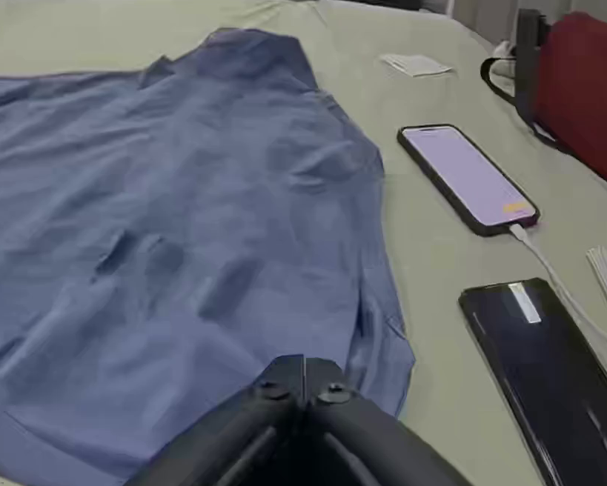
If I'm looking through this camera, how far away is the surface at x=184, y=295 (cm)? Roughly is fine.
Approx. 25 cm

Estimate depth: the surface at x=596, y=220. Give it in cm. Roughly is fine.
Approx. 35 cm

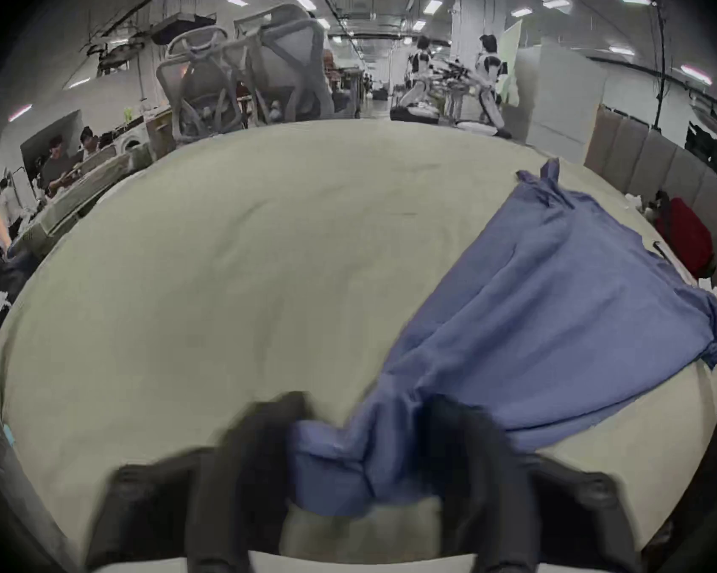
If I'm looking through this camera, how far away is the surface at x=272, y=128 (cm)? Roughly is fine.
Approx. 74 cm

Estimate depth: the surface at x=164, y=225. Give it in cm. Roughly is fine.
Approx. 25 cm

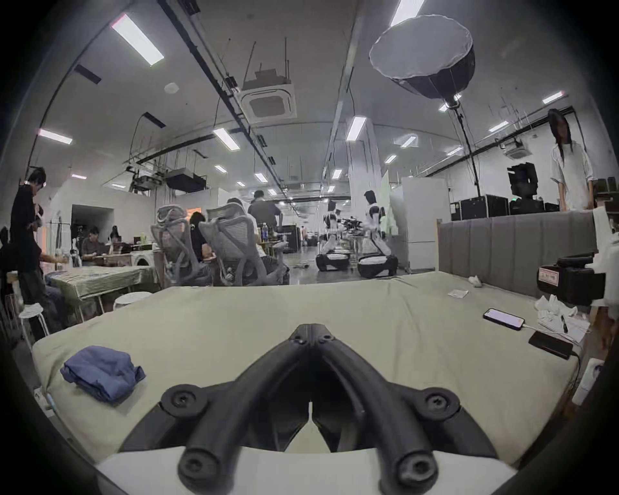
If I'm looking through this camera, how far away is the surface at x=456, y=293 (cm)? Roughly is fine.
Approx. 66 cm

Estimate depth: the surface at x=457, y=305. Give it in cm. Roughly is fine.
Approx. 54 cm

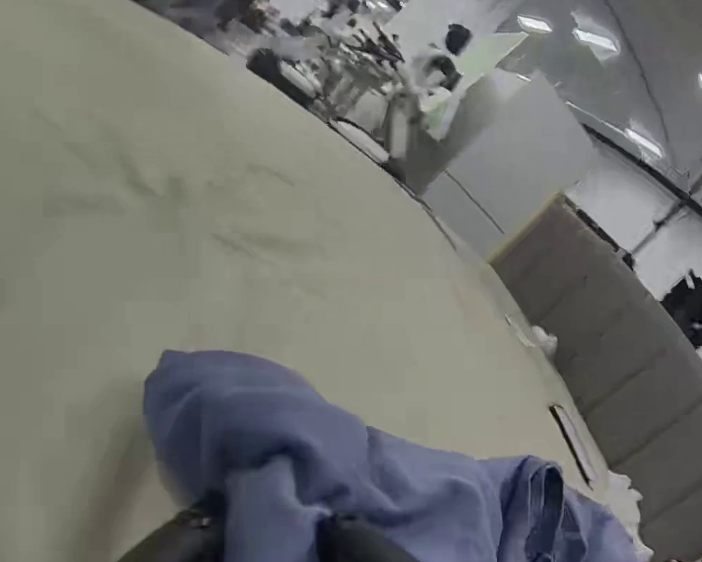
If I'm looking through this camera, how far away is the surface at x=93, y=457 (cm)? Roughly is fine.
Approx. 10 cm

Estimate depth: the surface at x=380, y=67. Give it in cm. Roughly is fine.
Approx. 302 cm

